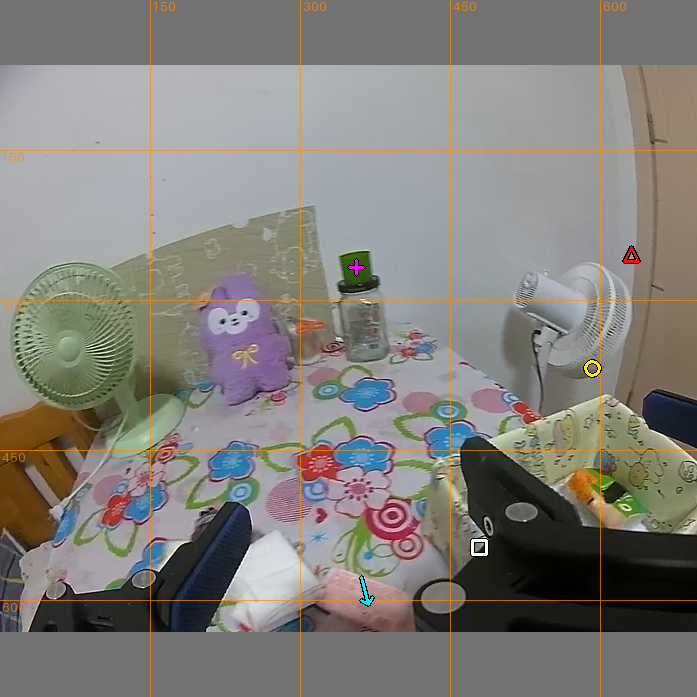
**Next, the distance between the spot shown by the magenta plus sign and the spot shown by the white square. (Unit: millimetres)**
That's roughly 480 mm.

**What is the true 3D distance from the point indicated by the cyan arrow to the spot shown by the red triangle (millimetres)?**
Close to 1344 mm.

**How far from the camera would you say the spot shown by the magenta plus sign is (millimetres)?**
Estimated at 575 mm.

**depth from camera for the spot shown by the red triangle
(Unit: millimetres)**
It's roughly 936 mm from the lens.

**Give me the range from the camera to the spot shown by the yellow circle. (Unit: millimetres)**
The camera is 655 mm from the spot shown by the yellow circle.

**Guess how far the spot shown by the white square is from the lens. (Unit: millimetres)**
Its depth is about 167 mm.

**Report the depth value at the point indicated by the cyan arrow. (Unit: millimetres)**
Estimated at 222 mm.

